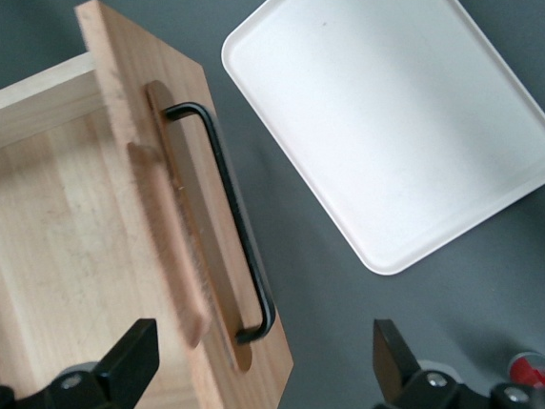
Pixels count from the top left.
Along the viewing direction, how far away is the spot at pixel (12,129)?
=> 31.6 cm.
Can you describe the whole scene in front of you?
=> A light-wood drawer with a curved black handle stands open on the left, and its inside looks empty where I can see it. An empty white tray with rounded corners lies on a dark grey surface at the upper right. My black gripper fingers show along the bottom, and part of a red object is visible at the lower right edge.
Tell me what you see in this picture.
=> I see an open light-wood drawer with a black handle next to a white tray on a dark grey surface, with my black gripper fingers at the bottom edge.
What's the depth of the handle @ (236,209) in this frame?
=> 23.7 cm.
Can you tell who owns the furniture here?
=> No, I can't tell who owns it from a photo.
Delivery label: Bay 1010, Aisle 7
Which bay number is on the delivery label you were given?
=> The label says Bay 1010.
